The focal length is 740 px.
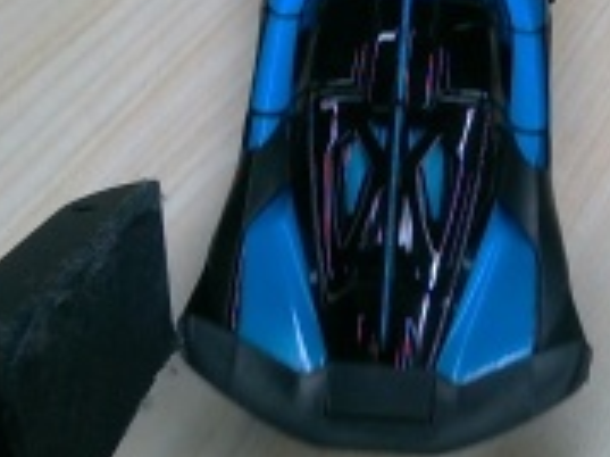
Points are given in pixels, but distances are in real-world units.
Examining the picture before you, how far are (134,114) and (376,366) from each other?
9.6 centimetres

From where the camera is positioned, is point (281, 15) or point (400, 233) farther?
point (281, 15)

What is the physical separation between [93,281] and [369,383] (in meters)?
0.06

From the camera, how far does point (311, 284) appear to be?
13.1 centimetres

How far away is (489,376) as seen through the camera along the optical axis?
12.2 cm

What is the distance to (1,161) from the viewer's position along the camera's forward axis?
18.4 centimetres

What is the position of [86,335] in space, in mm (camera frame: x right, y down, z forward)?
(-22, 11, 80)

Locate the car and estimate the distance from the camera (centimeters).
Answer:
[400,155], 13.7 centimeters

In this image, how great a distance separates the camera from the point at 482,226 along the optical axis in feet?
0.44

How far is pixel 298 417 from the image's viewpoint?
12.3 centimetres

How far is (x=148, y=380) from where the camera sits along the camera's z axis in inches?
3.68

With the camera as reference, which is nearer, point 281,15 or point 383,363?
point 383,363

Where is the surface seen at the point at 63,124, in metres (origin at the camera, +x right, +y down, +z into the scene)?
(-0.058, -0.026, 0.187)

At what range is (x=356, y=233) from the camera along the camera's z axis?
13.4cm

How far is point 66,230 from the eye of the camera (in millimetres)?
86

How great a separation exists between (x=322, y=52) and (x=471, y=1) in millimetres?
35

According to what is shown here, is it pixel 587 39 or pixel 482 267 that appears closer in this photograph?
pixel 482 267

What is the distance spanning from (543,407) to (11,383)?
0.279ft
